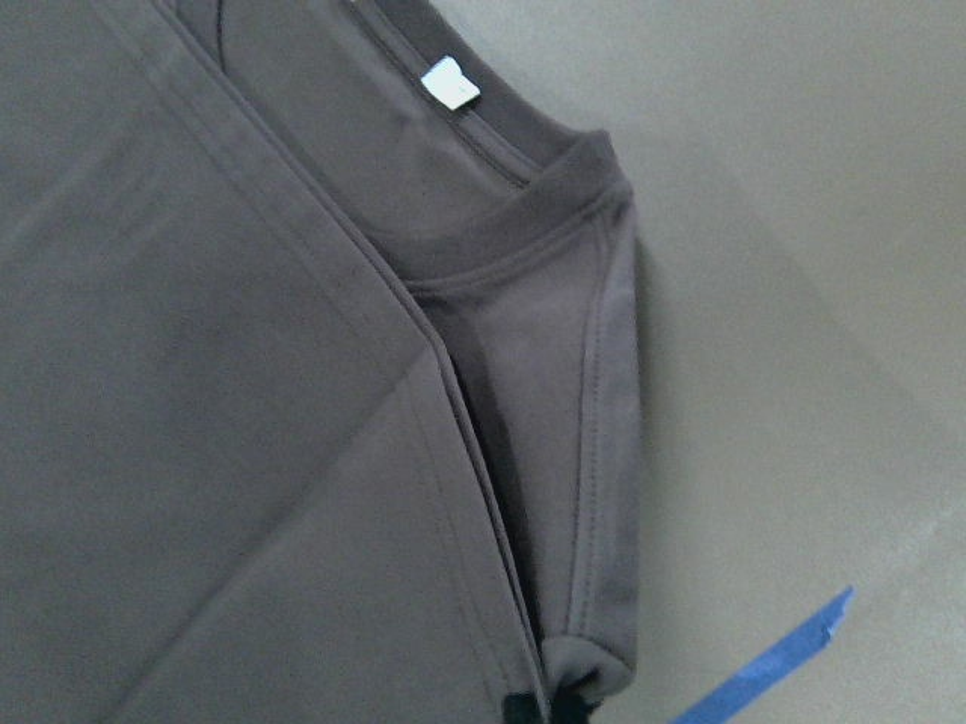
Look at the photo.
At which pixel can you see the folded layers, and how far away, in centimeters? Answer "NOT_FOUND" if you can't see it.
(227, 379), 27 centimetres
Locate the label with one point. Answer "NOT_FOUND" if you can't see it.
(447, 82)
